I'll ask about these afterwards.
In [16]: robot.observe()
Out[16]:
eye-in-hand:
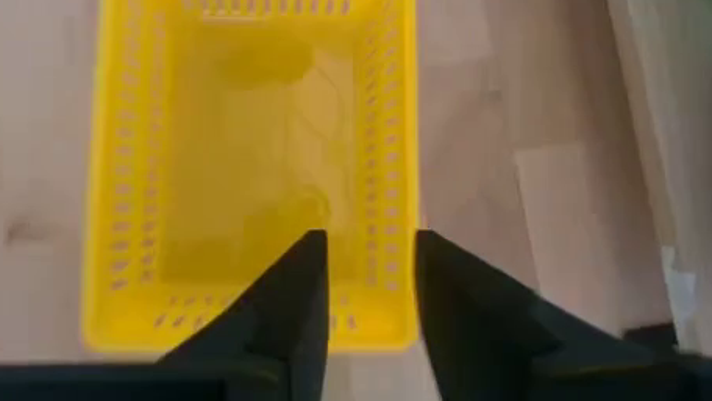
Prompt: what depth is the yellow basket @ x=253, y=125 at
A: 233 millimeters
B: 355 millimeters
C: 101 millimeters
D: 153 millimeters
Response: A

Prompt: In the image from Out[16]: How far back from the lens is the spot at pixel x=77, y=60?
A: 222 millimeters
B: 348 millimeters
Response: A

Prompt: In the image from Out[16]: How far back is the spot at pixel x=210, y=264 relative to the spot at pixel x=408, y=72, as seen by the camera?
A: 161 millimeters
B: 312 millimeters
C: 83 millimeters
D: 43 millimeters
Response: D

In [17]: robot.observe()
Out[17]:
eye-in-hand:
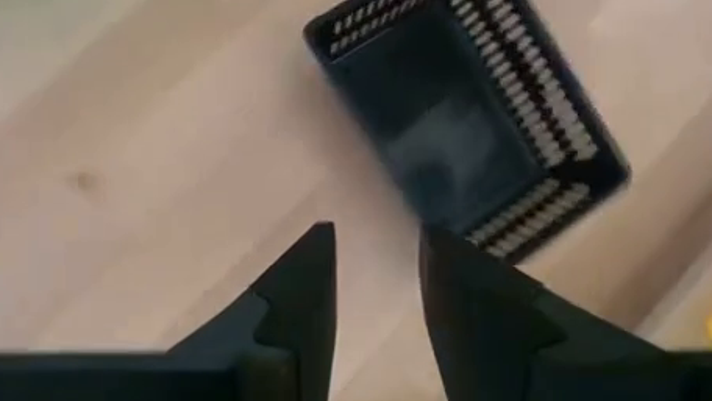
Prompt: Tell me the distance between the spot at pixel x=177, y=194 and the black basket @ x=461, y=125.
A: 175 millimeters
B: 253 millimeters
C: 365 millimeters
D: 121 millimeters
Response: A

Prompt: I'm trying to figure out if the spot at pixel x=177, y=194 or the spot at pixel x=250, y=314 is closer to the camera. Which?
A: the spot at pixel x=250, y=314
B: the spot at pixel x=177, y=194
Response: A

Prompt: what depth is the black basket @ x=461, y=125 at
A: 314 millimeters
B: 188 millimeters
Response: A

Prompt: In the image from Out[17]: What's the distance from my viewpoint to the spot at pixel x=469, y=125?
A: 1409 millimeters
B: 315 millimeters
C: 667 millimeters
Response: B

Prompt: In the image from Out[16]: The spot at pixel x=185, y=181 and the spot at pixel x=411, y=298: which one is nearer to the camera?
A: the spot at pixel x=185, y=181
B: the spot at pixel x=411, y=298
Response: B

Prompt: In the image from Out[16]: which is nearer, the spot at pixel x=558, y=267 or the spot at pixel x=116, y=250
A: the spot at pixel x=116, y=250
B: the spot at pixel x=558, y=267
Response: A

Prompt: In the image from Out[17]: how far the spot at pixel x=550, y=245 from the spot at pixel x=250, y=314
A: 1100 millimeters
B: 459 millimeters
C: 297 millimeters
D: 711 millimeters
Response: C

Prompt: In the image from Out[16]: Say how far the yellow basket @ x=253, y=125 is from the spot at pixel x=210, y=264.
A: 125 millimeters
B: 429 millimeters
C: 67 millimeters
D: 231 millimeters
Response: C

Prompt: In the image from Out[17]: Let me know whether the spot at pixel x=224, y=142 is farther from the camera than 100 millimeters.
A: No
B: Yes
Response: B

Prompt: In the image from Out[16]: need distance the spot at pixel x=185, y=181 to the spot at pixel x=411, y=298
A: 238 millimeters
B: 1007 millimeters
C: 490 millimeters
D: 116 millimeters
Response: D

